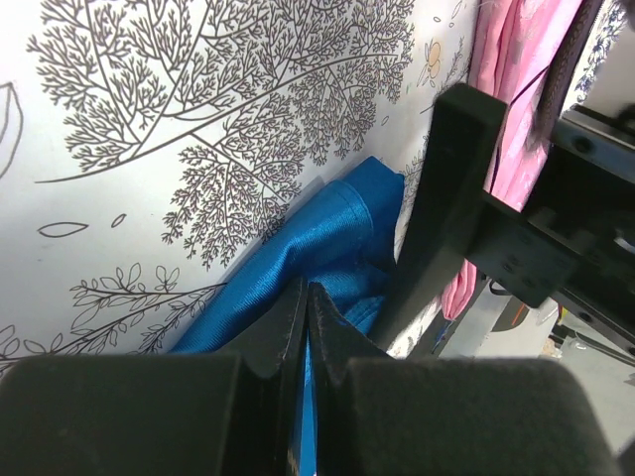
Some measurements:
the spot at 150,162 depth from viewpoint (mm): 88
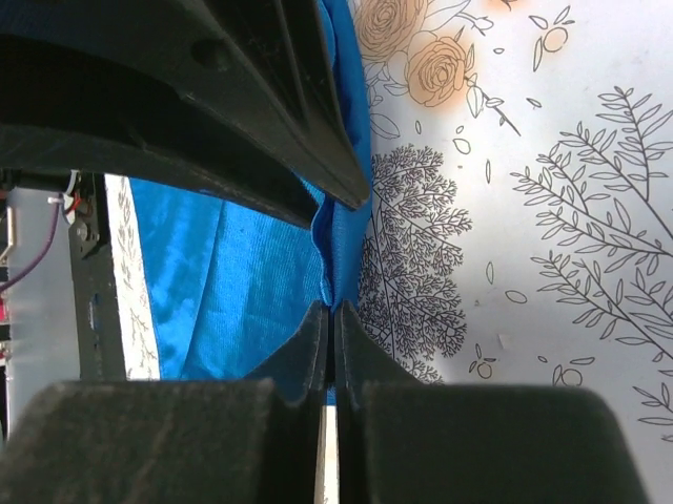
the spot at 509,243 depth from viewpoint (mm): 144
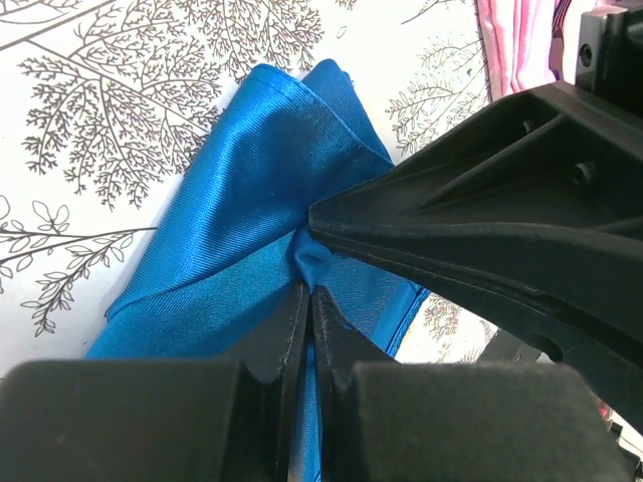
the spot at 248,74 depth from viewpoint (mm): 117
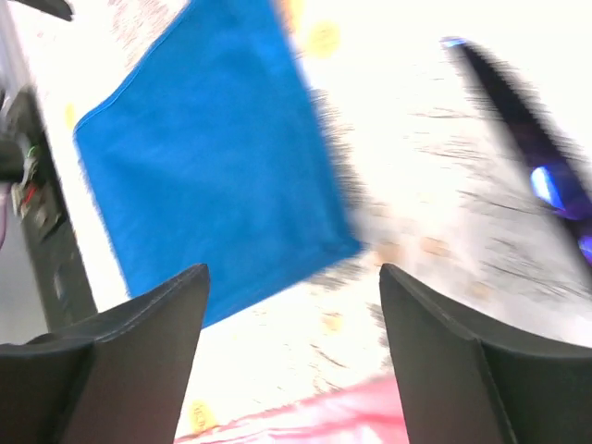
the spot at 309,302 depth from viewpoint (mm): 244
